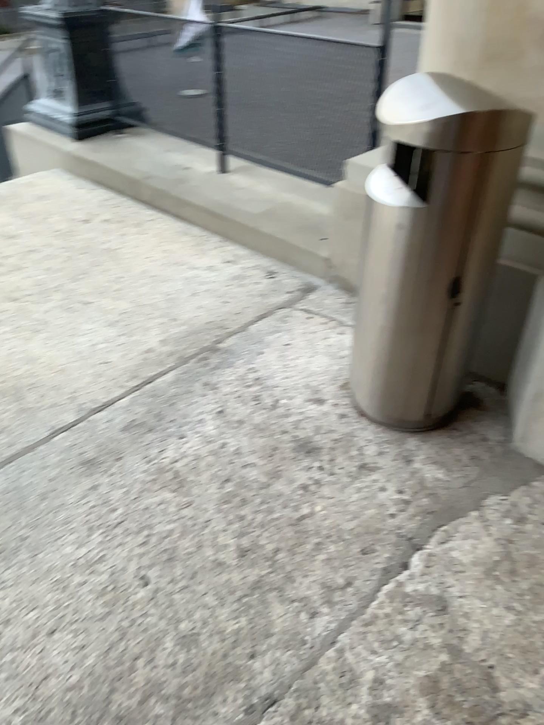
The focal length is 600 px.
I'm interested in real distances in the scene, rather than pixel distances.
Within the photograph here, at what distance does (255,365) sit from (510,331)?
0.94 meters

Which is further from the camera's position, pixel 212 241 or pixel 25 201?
pixel 25 201

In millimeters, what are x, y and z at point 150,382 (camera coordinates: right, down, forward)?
(-455, 104, 2266)

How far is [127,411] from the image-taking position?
84.0 inches

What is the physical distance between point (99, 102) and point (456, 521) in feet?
12.4

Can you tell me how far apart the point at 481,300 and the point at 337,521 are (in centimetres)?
79

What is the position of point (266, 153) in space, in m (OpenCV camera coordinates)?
(-0.03, -1.14, 3.40)

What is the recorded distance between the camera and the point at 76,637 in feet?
4.77

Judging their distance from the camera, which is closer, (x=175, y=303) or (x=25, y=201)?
(x=175, y=303)

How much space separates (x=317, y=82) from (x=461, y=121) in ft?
5.68

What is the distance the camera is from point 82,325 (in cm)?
259

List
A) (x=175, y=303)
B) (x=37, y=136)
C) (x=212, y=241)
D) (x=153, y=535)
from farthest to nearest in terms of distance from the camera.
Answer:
1. (x=37, y=136)
2. (x=212, y=241)
3. (x=175, y=303)
4. (x=153, y=535)

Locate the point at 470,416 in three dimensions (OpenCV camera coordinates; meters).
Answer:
(0.71, 0.22, 2.12)

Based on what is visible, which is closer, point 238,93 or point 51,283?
point 51,283

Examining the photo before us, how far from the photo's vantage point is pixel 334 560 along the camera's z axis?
1634mm

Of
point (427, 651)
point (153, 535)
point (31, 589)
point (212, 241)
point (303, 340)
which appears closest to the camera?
point (427, 651)

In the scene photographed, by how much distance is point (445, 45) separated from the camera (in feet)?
7.19

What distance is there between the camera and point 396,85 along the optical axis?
68.0 inches

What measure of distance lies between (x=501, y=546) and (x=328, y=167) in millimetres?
2131

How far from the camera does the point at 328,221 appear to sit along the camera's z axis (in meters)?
2.93

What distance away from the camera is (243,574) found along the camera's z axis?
5.25 ft

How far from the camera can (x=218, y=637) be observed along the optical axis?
1.45m

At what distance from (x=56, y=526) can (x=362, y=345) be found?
3.61 feet
